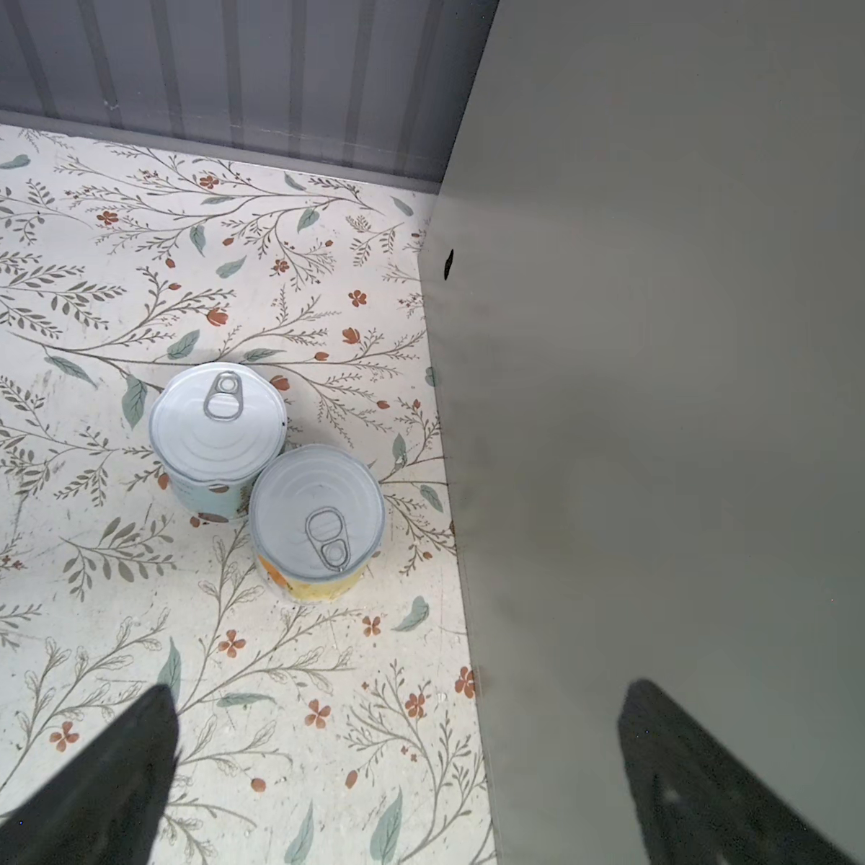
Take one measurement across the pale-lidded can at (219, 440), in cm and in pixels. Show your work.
True size ~ 7.1 cm
Opposite edges: (153, 403), (264, 465)
Size in pixels = sqrt((264 - 153)**2 + (465 - 403)**2) = 127 px
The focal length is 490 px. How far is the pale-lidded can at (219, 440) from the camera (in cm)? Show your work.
Depth = focal length * true size / size in pixels = 490 * 7.1 / 127 = 27.4 cm
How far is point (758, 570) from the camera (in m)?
0.128
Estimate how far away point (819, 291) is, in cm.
11.4
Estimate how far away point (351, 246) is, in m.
0.449
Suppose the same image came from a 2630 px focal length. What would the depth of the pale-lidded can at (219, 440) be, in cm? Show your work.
Depth = focal length * true size / size in pixels = 2630 * 7.1 / 127 = 147.0 cm
